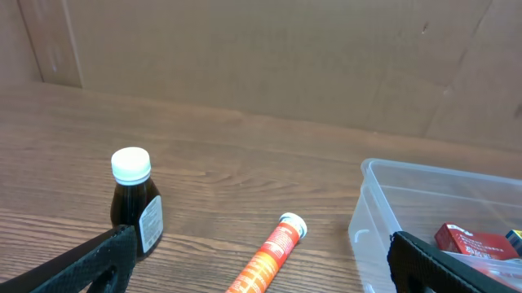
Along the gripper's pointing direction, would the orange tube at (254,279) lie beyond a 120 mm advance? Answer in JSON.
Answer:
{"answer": false}
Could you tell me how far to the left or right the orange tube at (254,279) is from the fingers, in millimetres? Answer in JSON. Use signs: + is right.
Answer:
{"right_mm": -6}
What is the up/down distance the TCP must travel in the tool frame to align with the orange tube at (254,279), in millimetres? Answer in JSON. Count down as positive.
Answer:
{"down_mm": 130}
